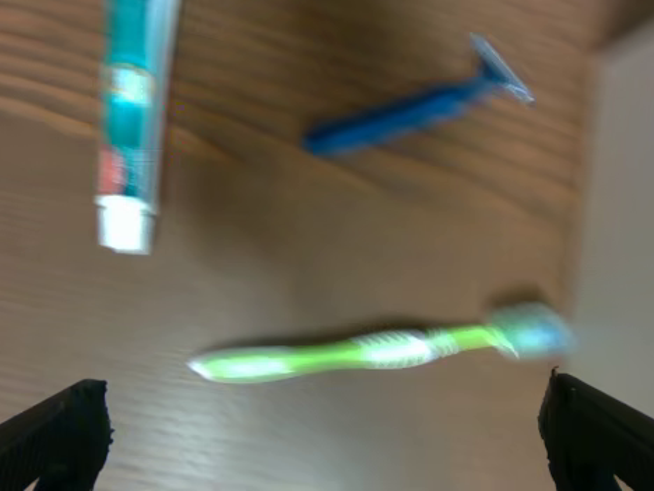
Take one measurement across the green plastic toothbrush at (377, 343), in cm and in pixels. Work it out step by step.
True size ≈ 19.1 cm
Edges: (190, 361), (564, 327)
Apparent size = √((564 - 190)² + (361 - 327)²) = 376 px
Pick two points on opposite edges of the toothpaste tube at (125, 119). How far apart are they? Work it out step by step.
True size ≈ 2.8 cm
Edges: (104, 118), (164, 121)
Apparent size = √((164 - 104)² + (121 - 118)²) = 60 px
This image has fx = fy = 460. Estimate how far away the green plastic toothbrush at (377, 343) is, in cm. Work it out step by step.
Depth = focal length · true size / apparent size = 460 · 19.1 / 376 = 23.4 cm
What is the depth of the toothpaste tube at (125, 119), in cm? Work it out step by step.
Depth = focal length · true size / apparent size = 460 · 2.8 / 60 = 21.5 cm
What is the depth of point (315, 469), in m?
0.234
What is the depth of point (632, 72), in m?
0.226
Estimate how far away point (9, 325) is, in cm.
21.7
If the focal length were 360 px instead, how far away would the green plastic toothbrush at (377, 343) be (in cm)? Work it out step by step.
Depth = focal length · true size / apparent size = 360 · 19.1 / 376 = 18.3 cm
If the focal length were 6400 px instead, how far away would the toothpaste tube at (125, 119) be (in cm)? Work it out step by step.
Depth = focal length · true size / apparent size = 6400 · 2.8 / 60 = 298.7 cm
